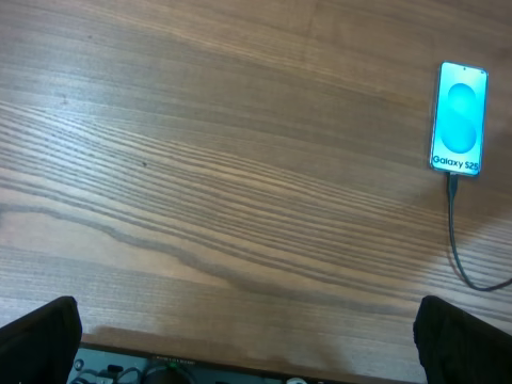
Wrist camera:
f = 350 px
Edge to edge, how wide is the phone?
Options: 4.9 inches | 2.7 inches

2.7 inches

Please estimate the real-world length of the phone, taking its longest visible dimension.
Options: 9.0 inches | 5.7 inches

5.7 inches

